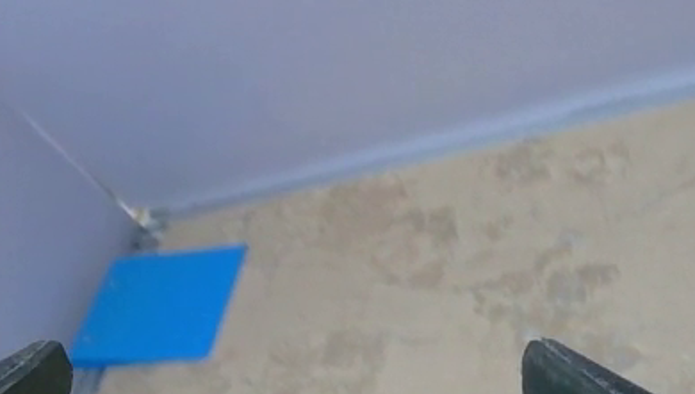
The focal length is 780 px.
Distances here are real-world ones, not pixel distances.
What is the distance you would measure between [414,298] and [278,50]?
305mm

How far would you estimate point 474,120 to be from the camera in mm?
857

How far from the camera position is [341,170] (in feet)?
3.07

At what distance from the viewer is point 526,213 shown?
0.74m

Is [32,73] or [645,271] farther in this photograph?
[32,73]

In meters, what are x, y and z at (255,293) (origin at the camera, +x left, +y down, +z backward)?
(0.105, 0.109, -0.867)

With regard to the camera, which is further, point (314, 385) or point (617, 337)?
point (314, 385)

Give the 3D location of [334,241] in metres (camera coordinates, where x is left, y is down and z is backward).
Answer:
(0.016, 0.050, -0.855)

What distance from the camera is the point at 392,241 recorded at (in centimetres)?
80.7

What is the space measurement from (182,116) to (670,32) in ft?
1.78

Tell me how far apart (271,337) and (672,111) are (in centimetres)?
44.3

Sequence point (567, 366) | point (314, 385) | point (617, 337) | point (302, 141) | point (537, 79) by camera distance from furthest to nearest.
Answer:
point (302, 141) > point (537, 79) > point (314, 385) > point (617, 337) > point (567, 366)

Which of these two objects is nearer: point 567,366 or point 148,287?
point 567,366

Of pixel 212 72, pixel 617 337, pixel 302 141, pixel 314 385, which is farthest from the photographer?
pixel 302 141

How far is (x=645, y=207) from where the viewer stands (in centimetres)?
67.7

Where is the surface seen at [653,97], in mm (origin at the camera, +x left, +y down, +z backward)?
(-287, -92, -760)

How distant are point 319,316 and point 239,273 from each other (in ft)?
0.51

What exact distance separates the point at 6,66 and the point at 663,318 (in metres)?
0.79

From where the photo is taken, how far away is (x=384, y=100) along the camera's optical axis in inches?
34.17

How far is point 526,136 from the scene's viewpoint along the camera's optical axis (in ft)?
2.66

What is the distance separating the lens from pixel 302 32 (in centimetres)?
81.9

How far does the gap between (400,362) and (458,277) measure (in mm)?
99

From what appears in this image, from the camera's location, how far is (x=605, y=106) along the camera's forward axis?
2.574ft
